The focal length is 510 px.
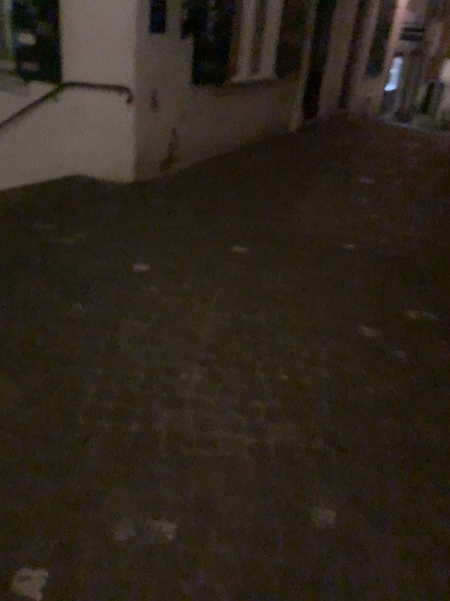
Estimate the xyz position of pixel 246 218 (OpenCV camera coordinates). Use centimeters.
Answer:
(19, -66, 442)

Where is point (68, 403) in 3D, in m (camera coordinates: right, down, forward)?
(-0.64, 0.45, 2.08)

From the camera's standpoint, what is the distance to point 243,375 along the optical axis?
2.37 meters

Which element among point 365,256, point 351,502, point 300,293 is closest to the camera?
point 351,502

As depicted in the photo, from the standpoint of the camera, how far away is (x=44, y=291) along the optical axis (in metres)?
2.92

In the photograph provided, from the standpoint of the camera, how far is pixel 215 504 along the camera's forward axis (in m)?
1.68

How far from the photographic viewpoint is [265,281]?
3307 mm

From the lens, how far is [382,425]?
2.15 metres

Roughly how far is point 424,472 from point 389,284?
1.80 m

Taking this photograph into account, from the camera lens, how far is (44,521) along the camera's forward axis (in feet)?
5.16

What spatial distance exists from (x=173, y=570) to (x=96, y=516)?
0.31 meters

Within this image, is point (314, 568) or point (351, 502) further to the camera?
point (351, 502)

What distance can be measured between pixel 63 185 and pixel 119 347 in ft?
9.50

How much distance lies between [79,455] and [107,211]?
2750mm

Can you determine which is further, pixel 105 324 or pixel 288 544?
pixel 105 324

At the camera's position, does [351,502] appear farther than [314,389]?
No

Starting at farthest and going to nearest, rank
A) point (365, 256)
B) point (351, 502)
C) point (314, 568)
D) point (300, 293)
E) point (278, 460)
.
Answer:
point (365, 256), point (300, 293), point (278, 460), point (351, 502), point (314, 568)

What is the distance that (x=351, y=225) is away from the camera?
181 inches

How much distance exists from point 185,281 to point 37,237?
1250 millimetres

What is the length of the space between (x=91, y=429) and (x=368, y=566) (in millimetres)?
1078

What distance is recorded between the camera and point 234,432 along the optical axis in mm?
2016

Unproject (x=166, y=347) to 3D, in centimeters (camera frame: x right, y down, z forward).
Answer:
(-28, 26, 251)

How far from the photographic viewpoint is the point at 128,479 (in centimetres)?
175
